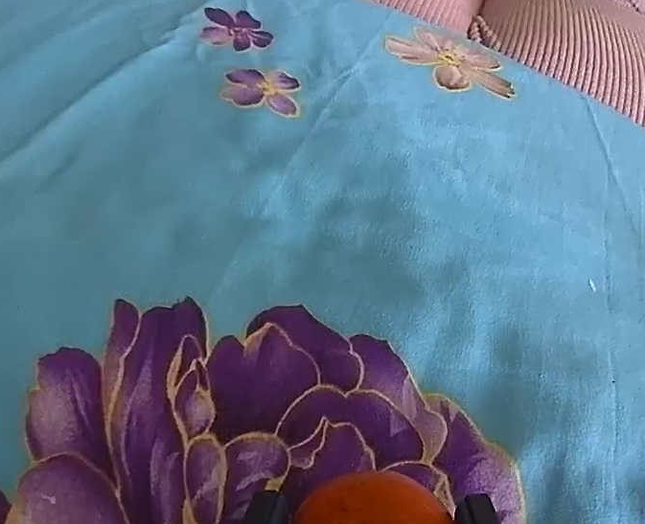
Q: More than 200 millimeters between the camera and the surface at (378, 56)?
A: yes
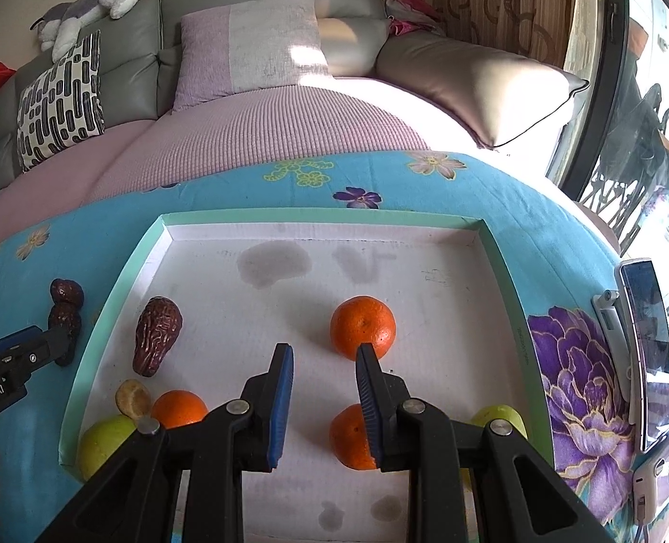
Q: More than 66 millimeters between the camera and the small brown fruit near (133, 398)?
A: yes
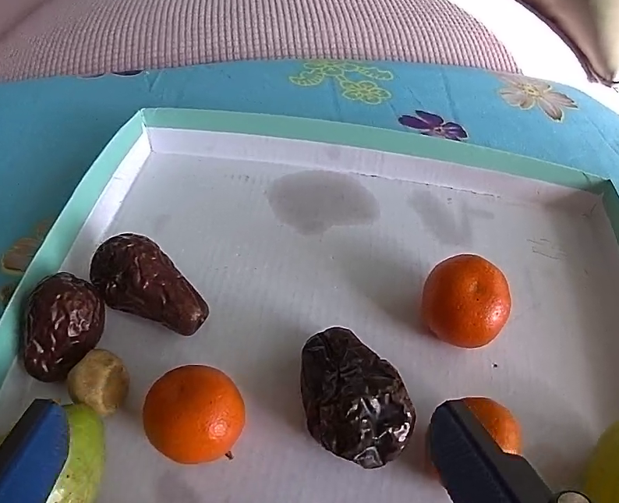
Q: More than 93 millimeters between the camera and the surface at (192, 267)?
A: yes
